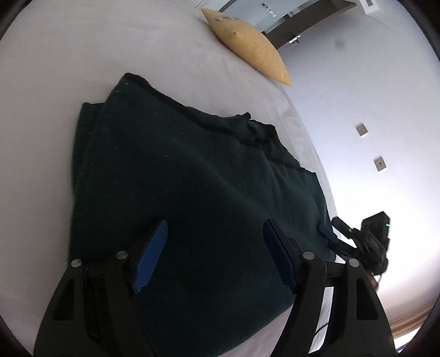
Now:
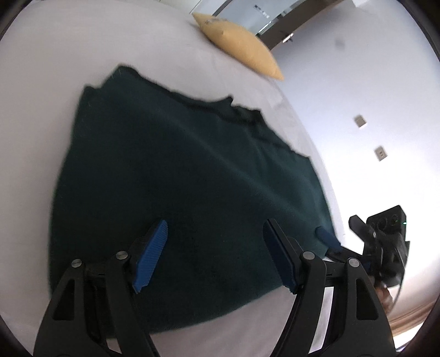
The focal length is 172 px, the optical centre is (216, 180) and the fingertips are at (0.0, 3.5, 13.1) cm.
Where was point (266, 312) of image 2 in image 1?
[270, 330]
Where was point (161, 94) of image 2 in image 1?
[171, 111]
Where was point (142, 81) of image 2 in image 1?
[151, 95]
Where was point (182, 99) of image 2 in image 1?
[196, 117]
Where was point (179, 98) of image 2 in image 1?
[193, 116]
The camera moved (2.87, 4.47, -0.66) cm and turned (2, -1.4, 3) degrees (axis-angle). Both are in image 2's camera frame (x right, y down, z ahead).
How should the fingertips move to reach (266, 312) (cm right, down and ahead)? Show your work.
In image 1: (270, 330)
Lens distortion: too large to triangulate
Depth ~ 16.4 cm
Right of the camera ~ 6.4 cm
Down from the camera ~ 16.9 cm
Offset = (right, down, depth) - fingertips = (6.4, 16.9, 16.4) - (0.0, 3.5, 13.1) = (6.4, 13.4, 3.3) cm
Is that point where the fingertips would close? no
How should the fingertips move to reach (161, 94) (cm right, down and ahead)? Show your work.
In image 1: (171, 111)
Lens distortion: too large to triangulate
Depth ~ 21.4 cm
Right of the camera ~ -7.9 cm
Down from the camera ~ -12.2 cm
Offset = (right, down, depth) - fingertips = (-7.9, -12.2, 21.4) - (0.0, 3.5, 13.1) = (-7.9, -15.7, 8.3) cm
Is that point where the fingertips would close? no
